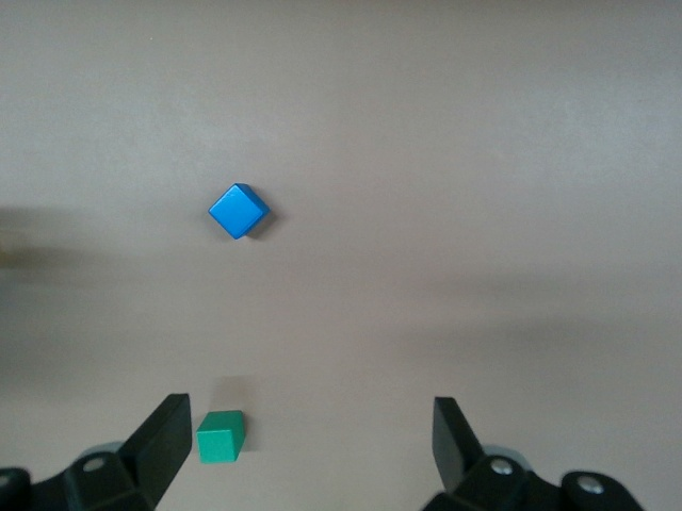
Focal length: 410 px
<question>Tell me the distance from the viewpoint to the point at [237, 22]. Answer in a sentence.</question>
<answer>Relative to the camera, the point at [237, 22] sits at a depth of 50.5 cm.</answer>
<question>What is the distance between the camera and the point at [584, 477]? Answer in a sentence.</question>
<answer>Looking through the camera, the point at [584, 477] is about 9.8 cm away.</answer>
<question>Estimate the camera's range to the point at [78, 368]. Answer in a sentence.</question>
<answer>The z-distance from the camera to the point at [78, 368] is 58.8 cm.</answer>
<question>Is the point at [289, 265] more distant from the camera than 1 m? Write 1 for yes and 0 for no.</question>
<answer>0</answer>
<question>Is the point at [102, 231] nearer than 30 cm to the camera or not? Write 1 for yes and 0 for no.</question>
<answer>0</answer>
